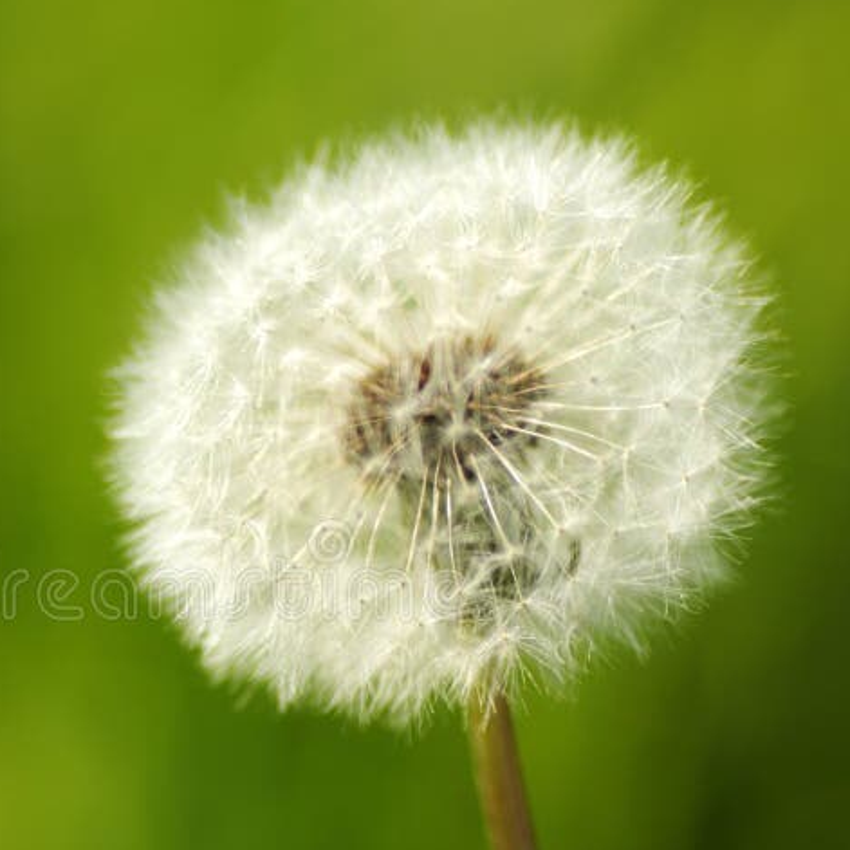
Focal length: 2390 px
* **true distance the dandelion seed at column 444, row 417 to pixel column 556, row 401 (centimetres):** 0.8
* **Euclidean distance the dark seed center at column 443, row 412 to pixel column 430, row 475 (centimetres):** 0.4
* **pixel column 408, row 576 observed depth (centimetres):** 15.1
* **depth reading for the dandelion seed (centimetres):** 15.6
